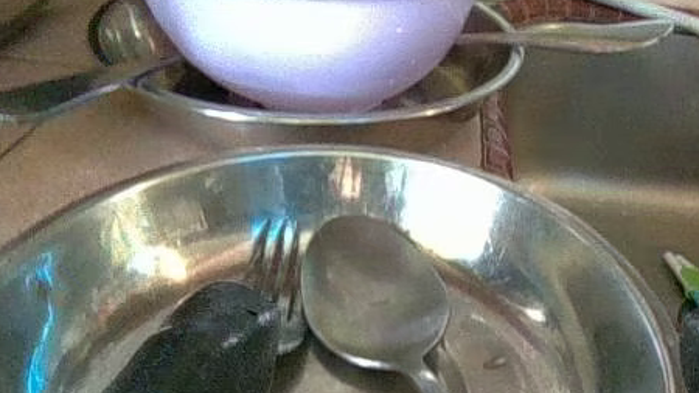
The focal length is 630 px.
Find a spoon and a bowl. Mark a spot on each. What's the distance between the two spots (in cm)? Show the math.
Spoon: pixel (376, 306), depth ≈ 17.3 cm
Bowl: pixel (337, 48), depth ≈ 21.4 cm
Gap in the image plane ≈ 8.9 cm
Depth gap = 21.4 - 17.3 = 4.1 cm
Straight-line distance = sqrt(gap in the image plane^2 + depth gap^2) = sqrt(8.9^2 + 4.1^2) = 9.8 cm
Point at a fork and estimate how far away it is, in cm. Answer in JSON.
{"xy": [272, 266], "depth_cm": 18.3}
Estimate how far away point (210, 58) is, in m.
0.22
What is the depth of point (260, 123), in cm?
20.6
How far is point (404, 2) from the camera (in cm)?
21.5
